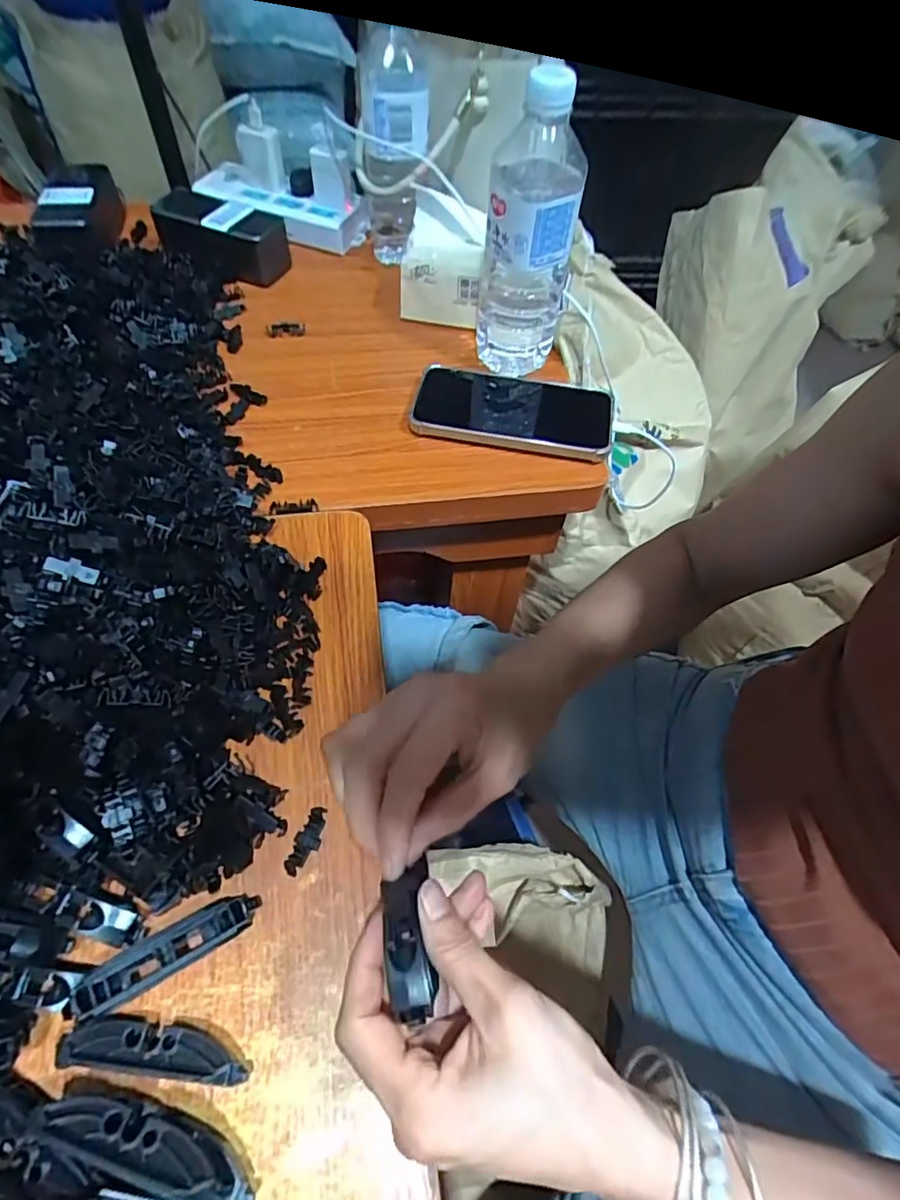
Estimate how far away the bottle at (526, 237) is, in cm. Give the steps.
Opposite edges: (559, 61), (506, 377)
Real span ≈ 25.7 cm
Span in the image = sqrt((559 - 506)^2 + (377 - 61)^2) = 320 px
Focal length ≈ 580 px
Distance from the camera = focal length * real span / span in the image = 580 * 25.7 / 320 = 46.6 cm
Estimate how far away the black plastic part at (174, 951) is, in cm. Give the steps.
Opposite edges: (63, 1015), (257, 897)
Real span ≈ 10.8 cm
Span in the image = sqrt((257 - 63)^2 + (1015 - 897)^2) = 227 px
Distance from the camera = focal length * real span / span in the image = 580 * 10.8 / 227 = 27.6 cm
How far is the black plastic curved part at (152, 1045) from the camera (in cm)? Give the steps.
Opposite edges: (57, 1044), (248, 1066)
Real span ≈ 8.6 cm
Span in the image = sqrt((248 - 57)^2 + (1066 - 1044)^2) = 192 px
Distance from the camera = focal length * real span / span in the image = 580 * 8.6 / 192 = 26.0 cm
